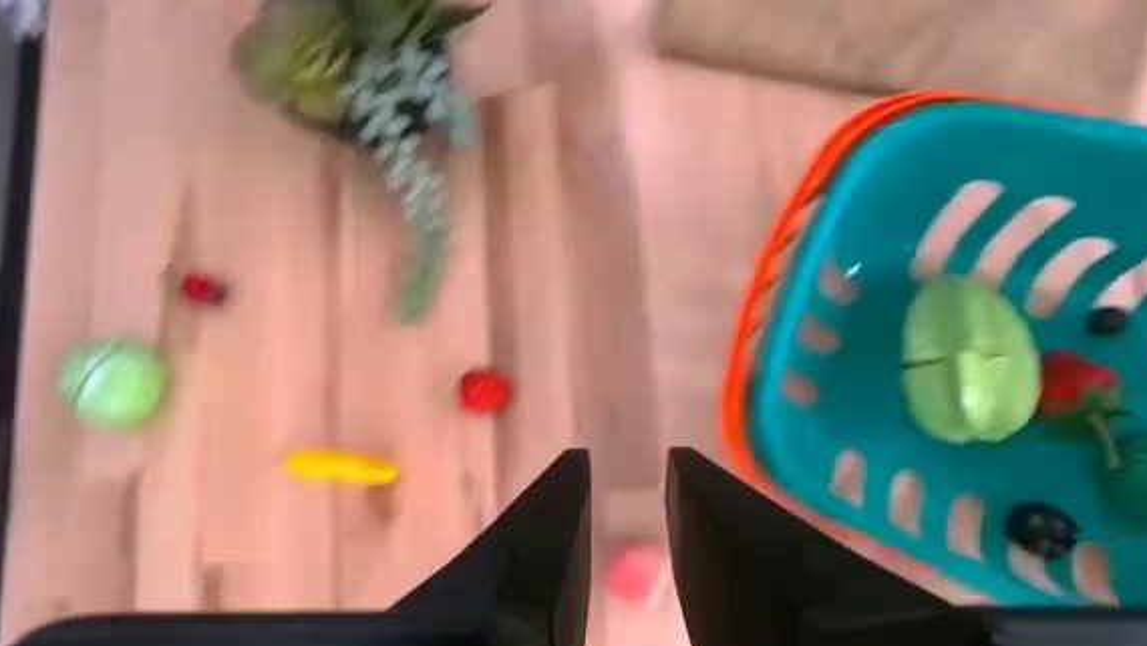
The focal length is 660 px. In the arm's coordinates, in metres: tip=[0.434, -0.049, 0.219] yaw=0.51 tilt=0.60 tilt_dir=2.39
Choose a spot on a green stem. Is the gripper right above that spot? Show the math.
Green stem: pixel (1095, 419)
Spot straight below the gripper: (691, 492)
Offset right in the image ≈ 0.167 m
Offset up in the image ≈ 0.028 m
Image right, in the arm's axes = (cos(yaw), sin(yaw)) = (cos(0.51), sin(0.51)) = (0.873, 0.488)
Image up, in the arm's axes = (-sin(yaw), cos(yaw)) = (-0.488, 0.873)
Move = offset right * image right + offset up * image up = 0.167 * (0.873, 0.488) + 0.028 * (-0.488, 0.873) = (0.132, 0.106) m
Target = tip + move = (0.434, -0.049) + (0.132, 0.106) = (0.566, 0.057) m
Distance to move = sqrt(0.132^2 + 0.106^2) = 0.169 m
Lined up (within 0.02 m)? 0.169 >= 0.02, so no
